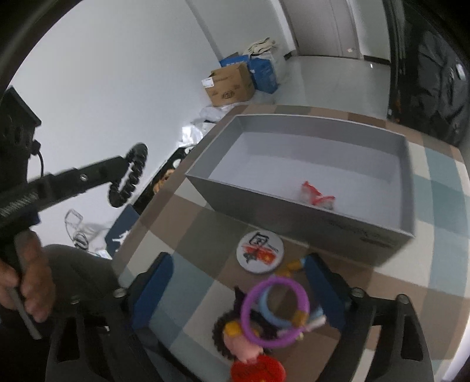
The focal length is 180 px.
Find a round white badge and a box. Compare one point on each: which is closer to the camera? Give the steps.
Round white badge: pixel (260, 253), depth ≈ 14.9 cm
Box: pixel (338, 229), depth ≈ 10.5 cm
Compare the depths: 10.5 < 14.9
Answer: box
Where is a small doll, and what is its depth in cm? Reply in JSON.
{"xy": [241, 341], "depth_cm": 10.2}
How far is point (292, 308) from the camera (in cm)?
12.2
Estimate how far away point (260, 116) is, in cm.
17.7
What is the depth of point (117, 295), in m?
0.064
